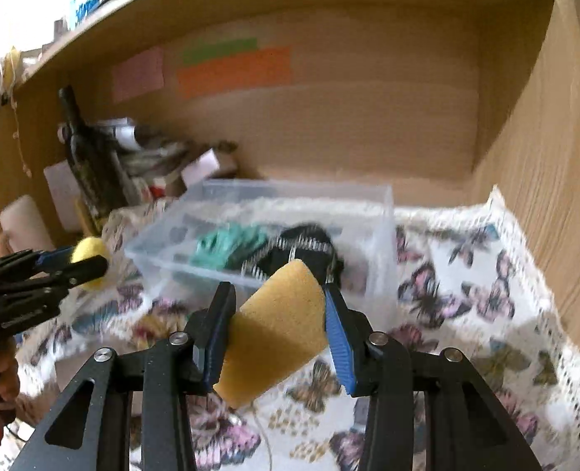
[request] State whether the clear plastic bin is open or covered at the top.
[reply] Open at the top
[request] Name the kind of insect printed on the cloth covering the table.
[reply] Butterflies
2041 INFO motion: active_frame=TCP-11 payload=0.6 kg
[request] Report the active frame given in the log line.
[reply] The active frame is TCP-11.
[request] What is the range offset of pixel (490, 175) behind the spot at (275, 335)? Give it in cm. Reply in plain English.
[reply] Along the optical axis, pixel (490, 175) is offset behind the spot at (275, 335) by 19.6 centimetres.
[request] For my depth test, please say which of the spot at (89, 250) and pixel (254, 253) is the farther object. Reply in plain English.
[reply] Comparing pixel (254, 253) and the spot at (89, 250), the more distant object is pixel (254, 253).
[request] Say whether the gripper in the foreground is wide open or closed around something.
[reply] Closed around an object
